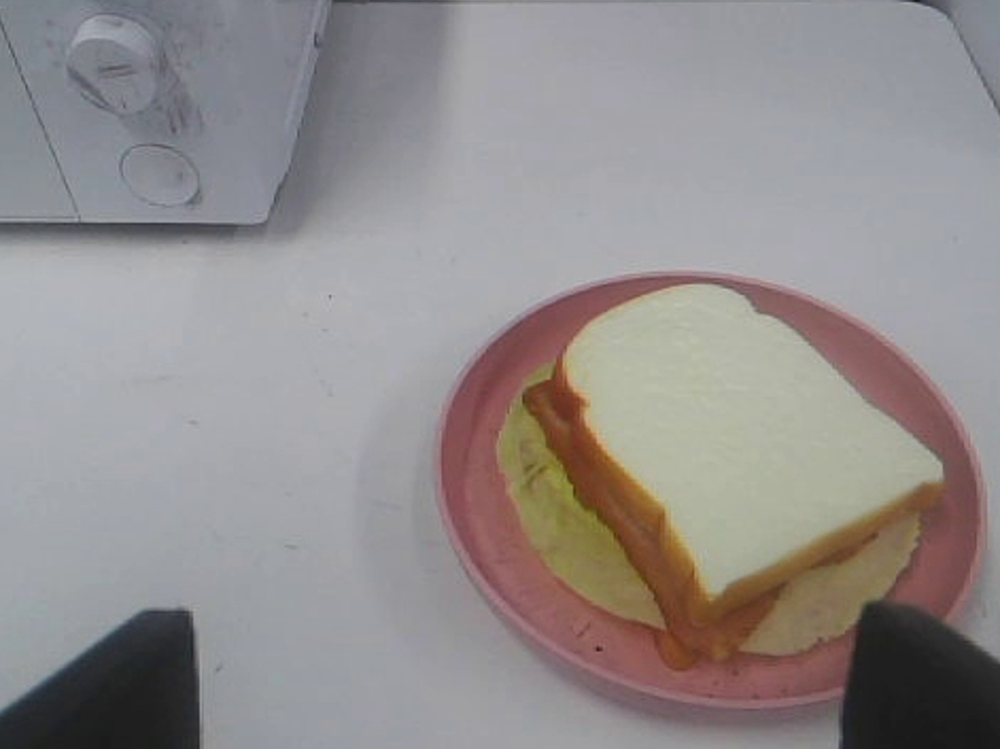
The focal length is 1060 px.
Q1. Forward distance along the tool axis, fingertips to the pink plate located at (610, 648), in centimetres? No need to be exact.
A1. I'd say 22 centimetres.

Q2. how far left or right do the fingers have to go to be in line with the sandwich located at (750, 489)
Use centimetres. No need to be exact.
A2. 8 centimetres to the right to line up with the sandwich located at (750, 489).

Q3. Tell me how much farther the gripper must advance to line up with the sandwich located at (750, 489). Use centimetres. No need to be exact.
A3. Roughly 23 centimetres ahead of the tips.

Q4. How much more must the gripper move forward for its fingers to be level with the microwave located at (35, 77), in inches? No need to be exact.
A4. Approx. 15 inches.

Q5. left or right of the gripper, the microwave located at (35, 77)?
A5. Should be left.

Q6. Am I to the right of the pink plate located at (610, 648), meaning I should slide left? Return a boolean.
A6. false

